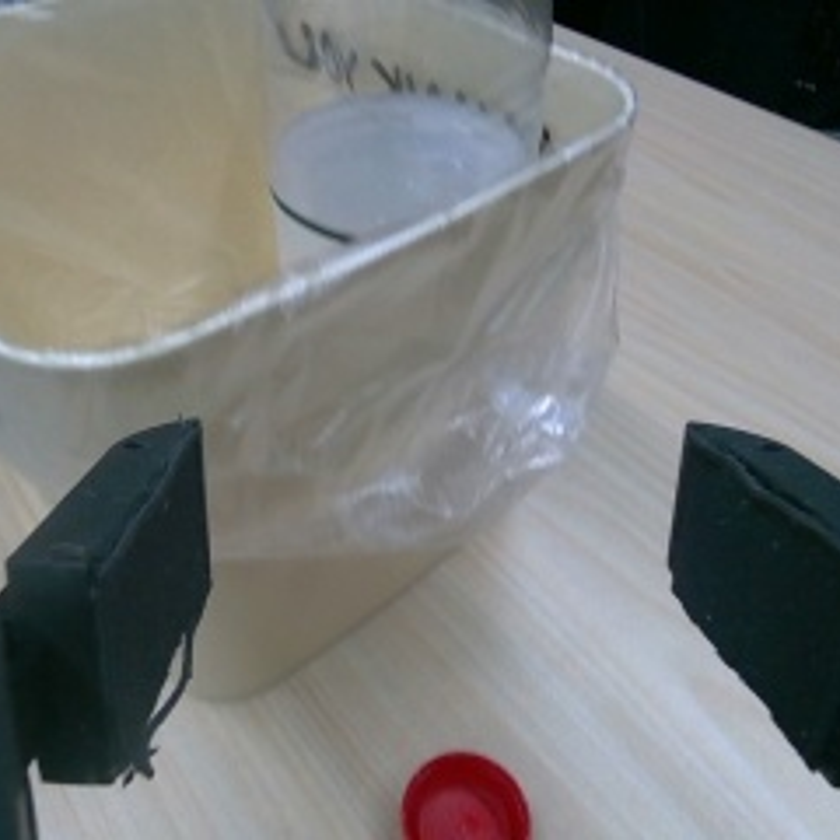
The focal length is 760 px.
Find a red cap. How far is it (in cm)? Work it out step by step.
Position in the image: (467, 799)
Opposite edges: (404, 796), (523, 796)
Size in the image = 523 - 404 = 119 px
Actual size ≈ 3.1 cm
Depth = focal length × actual size / size in the image = 760 × 3.1 / 119 = 19.8 cm
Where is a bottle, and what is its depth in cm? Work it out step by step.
Position in the image: (404, 120)
Opposite edges: (271, 131), (540, 131)
Size in the image = 540 - 271 = 269 px
Actual size ≈ 5.6 cm
Depth = focal length × actual size / size in the image = 760 × 5.6 / 269 = 15.8 cm
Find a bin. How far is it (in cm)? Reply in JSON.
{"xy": [68, 229], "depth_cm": 25.4}
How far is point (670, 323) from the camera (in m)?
0.341
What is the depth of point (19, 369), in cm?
11.6
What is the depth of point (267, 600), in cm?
18.9
